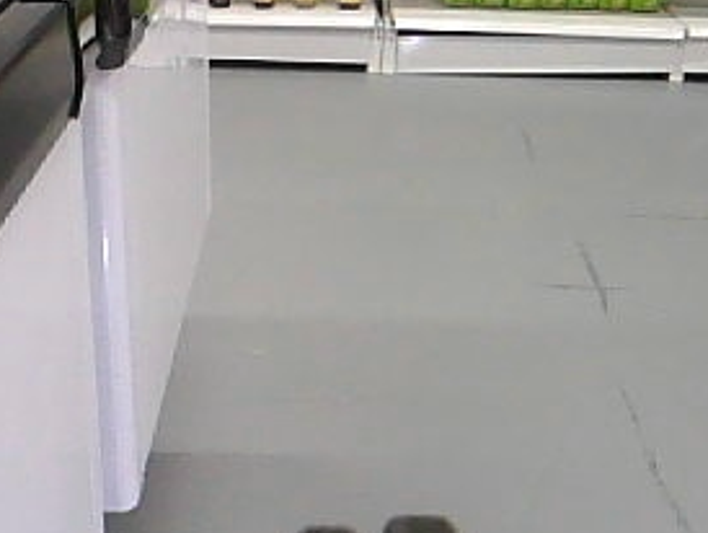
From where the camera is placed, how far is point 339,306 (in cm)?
236.6

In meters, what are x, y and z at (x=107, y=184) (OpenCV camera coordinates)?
(-0.197, -0.065, 1.025)

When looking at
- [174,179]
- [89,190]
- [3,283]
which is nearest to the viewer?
[3,283]

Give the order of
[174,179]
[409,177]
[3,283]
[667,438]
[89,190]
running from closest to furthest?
[3,283], [89,190], [174,179], [667,438], [409,177]

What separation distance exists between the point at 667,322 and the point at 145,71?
1440 mm

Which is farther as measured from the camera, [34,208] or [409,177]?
[409,177]

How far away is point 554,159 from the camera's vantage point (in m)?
3.206

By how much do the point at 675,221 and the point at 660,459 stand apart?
1027mm

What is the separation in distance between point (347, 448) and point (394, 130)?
1592 mm

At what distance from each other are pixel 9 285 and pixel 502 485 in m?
1.197

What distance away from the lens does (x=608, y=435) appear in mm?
1976

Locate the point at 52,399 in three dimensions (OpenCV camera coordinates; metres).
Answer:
(-0.207, 0.092, 0.882)

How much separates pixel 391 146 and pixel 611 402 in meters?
1.328

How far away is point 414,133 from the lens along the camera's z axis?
3347mm

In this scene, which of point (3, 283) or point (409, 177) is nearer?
point (3, 283)

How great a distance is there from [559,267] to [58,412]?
5.855ft

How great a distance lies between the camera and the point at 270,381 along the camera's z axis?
2090 mm

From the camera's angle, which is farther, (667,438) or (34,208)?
(667,438)

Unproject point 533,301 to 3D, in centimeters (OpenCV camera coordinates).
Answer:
(34.1, 6.7, 242.0)

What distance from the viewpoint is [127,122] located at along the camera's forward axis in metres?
1.076

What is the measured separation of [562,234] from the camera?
274.0 centimetres

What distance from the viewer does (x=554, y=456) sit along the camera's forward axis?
1912mm

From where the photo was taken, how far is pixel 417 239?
267.9 cm
